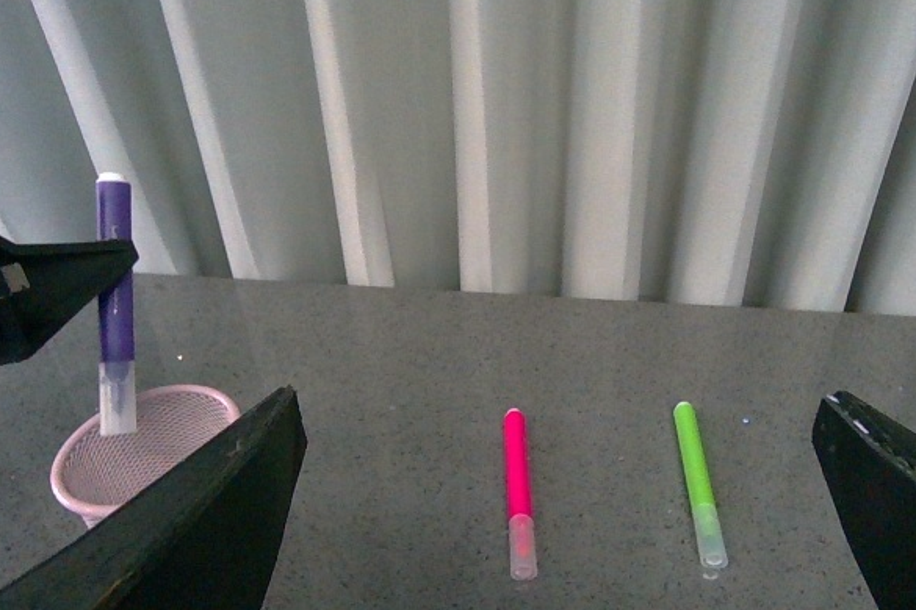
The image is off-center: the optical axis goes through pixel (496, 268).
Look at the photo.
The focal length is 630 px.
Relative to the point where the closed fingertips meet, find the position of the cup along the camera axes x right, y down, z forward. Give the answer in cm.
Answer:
[-22.4, 8.6, 22.1]
